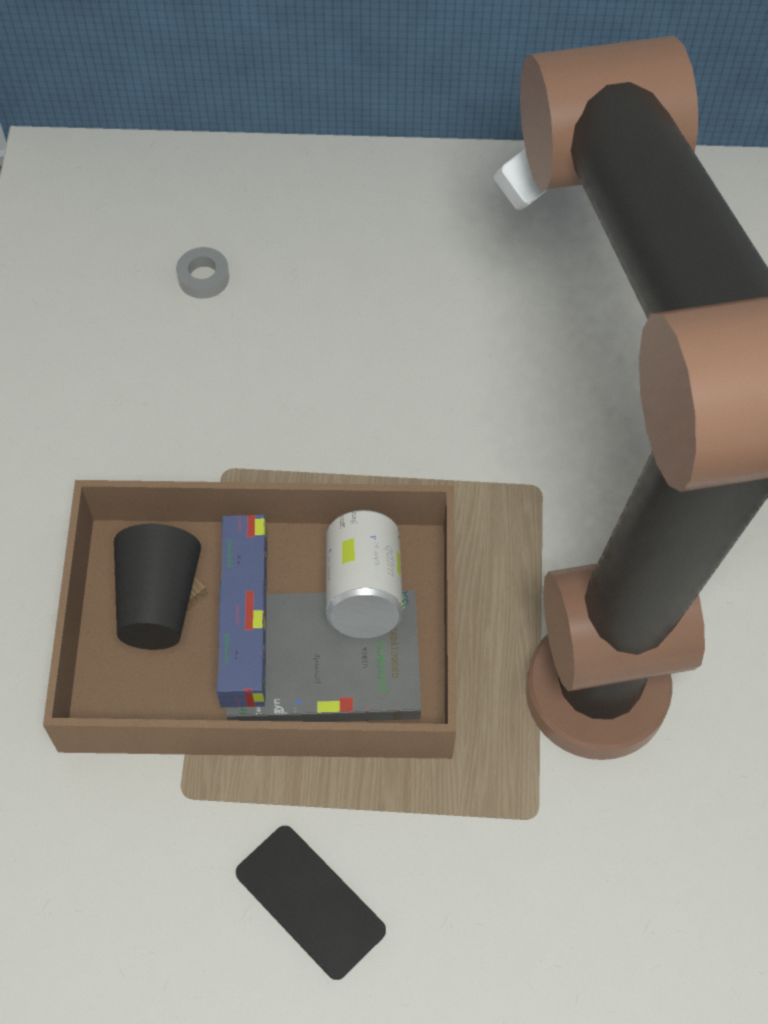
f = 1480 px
Point <217, 285> and the box at <242, 612> are 0.44 meters apart.
Taking depth into account, the cup at <153, 583> and the can at <363, 574> are 0.20 meters apart.
The estimated depth of the can at <363, 574> from the camera is 1.42 meters.
Looking through the camera, the box at <242, 612> is about 1.43 meters away.
